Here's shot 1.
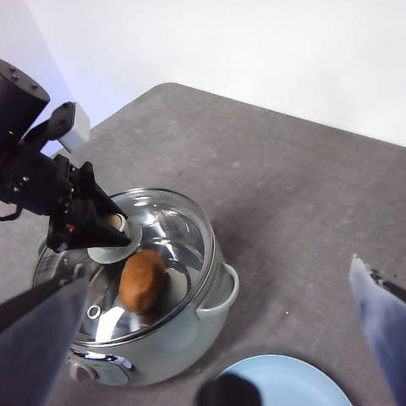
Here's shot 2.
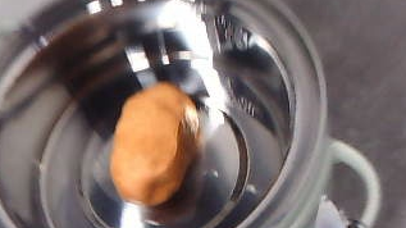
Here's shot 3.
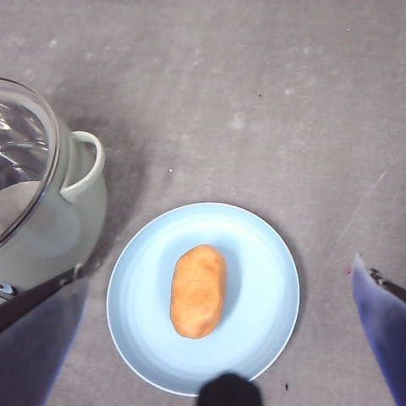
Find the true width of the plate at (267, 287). 20.0 cm
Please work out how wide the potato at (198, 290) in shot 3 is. 5.1 cm
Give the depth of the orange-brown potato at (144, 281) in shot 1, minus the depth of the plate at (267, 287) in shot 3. 10.1 cm
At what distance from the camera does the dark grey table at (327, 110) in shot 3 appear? 51.5 cm
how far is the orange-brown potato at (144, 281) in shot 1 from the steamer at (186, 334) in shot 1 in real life 9.7 cm
